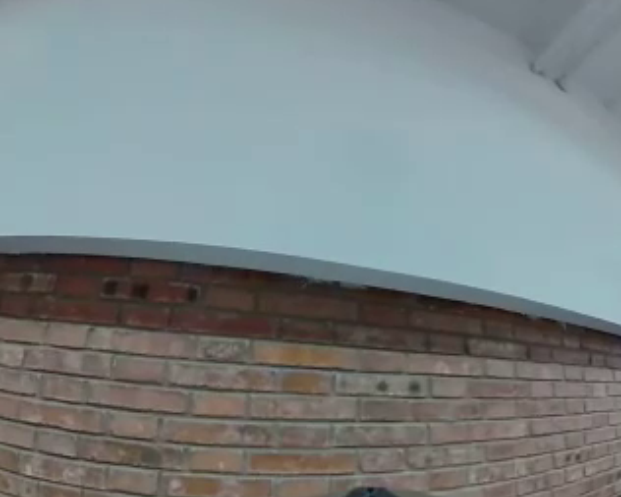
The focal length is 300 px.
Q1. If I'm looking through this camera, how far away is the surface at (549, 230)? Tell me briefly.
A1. Roughly 742 mm.

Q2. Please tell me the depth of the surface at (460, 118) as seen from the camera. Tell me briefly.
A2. About 861 mm.

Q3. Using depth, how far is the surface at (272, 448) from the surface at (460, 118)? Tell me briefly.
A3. Best guess: 1035 mm.

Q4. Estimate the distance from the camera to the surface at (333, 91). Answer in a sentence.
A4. It's about 789 mm away.

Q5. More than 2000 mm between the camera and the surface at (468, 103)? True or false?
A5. false

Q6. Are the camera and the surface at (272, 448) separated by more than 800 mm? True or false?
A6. false

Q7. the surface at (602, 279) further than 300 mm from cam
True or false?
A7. true

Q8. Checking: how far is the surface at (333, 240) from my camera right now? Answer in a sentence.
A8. It's 587 mm away.

